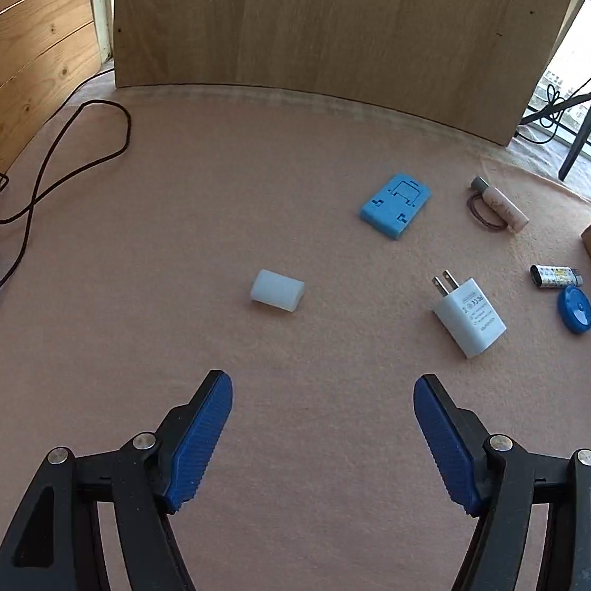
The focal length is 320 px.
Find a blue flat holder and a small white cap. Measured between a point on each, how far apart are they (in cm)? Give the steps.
Blue flat holder: at (395, 205), depth ≈ 25.9 cm
Small white cap: at (277, 290), depth ≈ 19.8 cm
Difference in the image plane ≈ 11.3 cm
Depth difference = 25.9 - 19.8 = 6.1 cm
Straight-line distance = sqrt(difference in the image plane^2 + depth difference^2) = sqrt(11.3^2 + 6.1^2) = 12.8 cm
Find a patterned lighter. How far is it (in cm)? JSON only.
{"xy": [556, 276], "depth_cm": 25.9}
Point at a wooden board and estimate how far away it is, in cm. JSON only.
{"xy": [337, 10], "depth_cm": 25.6}
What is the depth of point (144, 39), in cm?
25.8
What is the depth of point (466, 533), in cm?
15.2
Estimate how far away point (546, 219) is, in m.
0.32
